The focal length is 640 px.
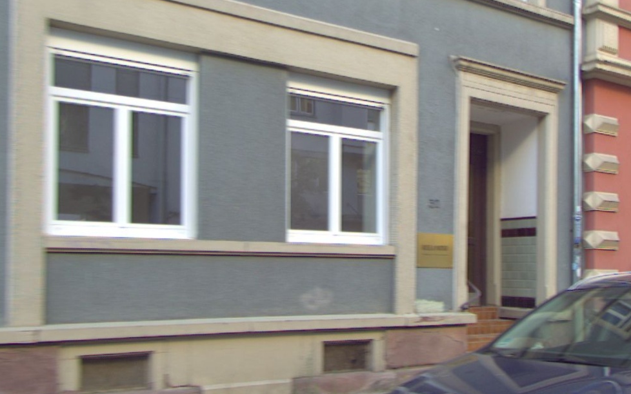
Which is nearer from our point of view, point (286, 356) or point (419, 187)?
point (286, 356)

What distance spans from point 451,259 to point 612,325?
311 centimetres

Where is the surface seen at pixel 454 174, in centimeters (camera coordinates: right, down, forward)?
(173, -26, 803)

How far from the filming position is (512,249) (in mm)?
9286

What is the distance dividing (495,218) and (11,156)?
6736mm

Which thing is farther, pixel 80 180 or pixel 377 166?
pixel 80 180

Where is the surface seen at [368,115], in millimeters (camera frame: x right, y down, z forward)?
(650, -970, 8077)

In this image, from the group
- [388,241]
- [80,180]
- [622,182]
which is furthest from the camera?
[80,180]

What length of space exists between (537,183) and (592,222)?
105cm

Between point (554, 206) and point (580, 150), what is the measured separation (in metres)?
0.92

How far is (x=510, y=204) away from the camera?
30.8ft

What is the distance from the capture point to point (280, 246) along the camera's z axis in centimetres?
674

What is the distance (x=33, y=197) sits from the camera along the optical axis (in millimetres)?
5502

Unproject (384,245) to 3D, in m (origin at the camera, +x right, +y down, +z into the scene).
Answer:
(0.81, 0.55, 7.43)

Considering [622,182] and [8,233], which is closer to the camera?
[8,233]

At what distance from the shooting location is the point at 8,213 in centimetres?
538

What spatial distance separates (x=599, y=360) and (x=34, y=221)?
455 centimetres

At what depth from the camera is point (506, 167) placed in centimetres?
950

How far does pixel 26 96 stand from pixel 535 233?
263 inches

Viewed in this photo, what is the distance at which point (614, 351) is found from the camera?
345 centimetres

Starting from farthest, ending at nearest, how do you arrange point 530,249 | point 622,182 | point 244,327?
point 622,182
point 530,249
point 244,327

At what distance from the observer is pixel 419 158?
776 centimetres

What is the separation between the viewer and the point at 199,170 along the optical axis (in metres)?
6.38
